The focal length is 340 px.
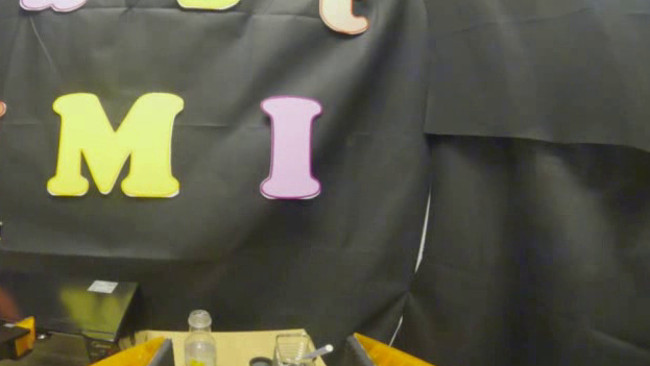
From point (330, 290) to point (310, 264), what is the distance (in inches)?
4.49

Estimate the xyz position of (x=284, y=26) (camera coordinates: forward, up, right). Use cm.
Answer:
(85.2, 51.0, -9.0)

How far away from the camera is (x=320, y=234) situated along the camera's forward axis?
89.2 cm

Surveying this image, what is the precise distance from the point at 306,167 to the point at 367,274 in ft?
1.314

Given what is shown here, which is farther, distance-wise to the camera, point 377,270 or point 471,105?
point 377,270

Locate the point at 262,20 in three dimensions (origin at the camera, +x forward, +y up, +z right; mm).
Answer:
(833, 531, -148)

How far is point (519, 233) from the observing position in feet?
2.198

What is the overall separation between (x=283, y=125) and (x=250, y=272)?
0.443 m

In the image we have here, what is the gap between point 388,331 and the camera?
0.994 metres

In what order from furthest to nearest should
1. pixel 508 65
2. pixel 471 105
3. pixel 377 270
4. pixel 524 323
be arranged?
1. pixel 377 270
2. pixel 471 105
3. pixel 508 65
4. pixel 524 323

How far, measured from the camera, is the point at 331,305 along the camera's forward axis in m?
0.912

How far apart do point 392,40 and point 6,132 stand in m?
1.170

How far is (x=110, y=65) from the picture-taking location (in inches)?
26.89

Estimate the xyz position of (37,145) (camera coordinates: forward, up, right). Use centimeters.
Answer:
(60.6, 13.6, -71.4)

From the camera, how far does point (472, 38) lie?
0.823m

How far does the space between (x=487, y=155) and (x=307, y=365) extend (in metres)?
0.690

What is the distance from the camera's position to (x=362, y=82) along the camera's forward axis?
92.1 centimetres

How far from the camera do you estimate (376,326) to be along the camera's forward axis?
97.5 cm

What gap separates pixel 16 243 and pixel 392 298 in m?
1.116

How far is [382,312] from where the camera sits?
0.977 meters

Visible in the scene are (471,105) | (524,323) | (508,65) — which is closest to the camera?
(524,323)

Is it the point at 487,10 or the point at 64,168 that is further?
the point at 487,10

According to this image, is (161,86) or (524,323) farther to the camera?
(161,86)
